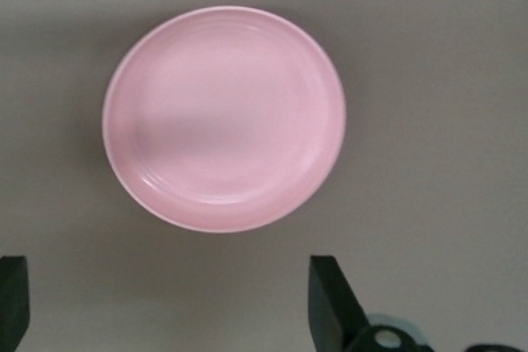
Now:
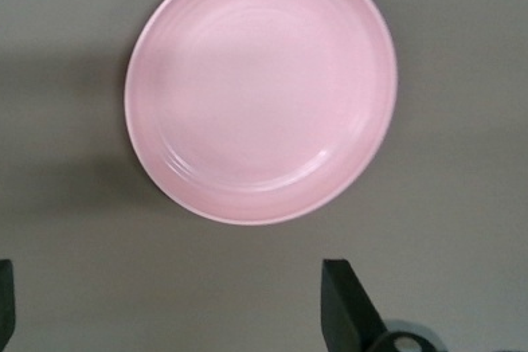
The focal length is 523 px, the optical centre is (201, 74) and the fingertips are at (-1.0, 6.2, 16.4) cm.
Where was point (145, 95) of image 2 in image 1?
[120, 122]
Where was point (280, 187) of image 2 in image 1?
[246, 199]
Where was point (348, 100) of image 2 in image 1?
[305, 124]
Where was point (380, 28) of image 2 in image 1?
[326, 65]
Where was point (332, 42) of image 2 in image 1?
[286, 76]
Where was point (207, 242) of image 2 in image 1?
[187, 244]
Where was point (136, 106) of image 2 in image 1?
[113, 132]
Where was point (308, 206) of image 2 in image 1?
[273, 216]
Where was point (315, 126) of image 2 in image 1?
[276, 147]
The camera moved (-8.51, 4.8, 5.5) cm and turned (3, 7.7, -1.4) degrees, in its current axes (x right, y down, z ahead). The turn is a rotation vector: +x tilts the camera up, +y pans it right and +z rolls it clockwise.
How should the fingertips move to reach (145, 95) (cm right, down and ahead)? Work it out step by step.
In image 1: (120, 122)
Lens distortion: small
With the camera's turn undone = (120, 122) rotated by (-3, -7.7, 1.4) degrees = (44, 149)
Shift in x = 44 - 145 = -101 px
Pixels from centre = 44 - 201 = -157 px
Depth = (focal length * move right - pixels from centre * move ahead) / shift = (523 * (-8.51) - (-157) * 5.5) / (-101) = (-4450.73 - (-863.5)) / (-101) = -3587.23 / (-101) = 35.5 cm
Right of the camera = (x - centre x) * depth / focal length = (145 - 201) * 35.5 / 523 = -3.8 cm
Down from the camera = (y - centre y) * depth / focal length = (95 - 74) * 35.5 / 523 = 1.4 cm
Offset = (right, down, depth) - fingertips = (-3.8, 1.4, 35.5) - (-1.0, 6.2, 16.4) = (-2.8, -4.8, 19.1) cm
Between the fingers? no
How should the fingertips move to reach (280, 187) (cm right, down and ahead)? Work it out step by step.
In image 1: (246, 199)
Lens distortion: small
With the camera's turn undone = (246, 199) rotated by (-3, -7.7, 1.4) degrees = (172, 228)
Shift in x = 172 - 280 = -108 px
Pixels from centre = 172 - 201 = -29 px
Depth = (focal length * move right - pixels from centre * move ahead) / shift = (523 * (-8.51) - (-29) * 5.5) / (-108) = (-4450.73 - (-159.5)) / (-108) = -4291.23 / (-108) = 39.7 cm
Right of the camera = (x - centre x) * depth / focal length = (280 - 201) * 39.7 / 523 = 6.0 cm
Down from the camera = (y - centre y) * depth / focal length = (187 - 74) * 39.7 / 523 = 8.6 cm
Offset = (right, down, depth) - fingertips = (6.0, 8.6, 39.7) - (-1.0, 6.2, 16.4) = (7.0, 2.4, 23.3) cm
Between the fingers? no
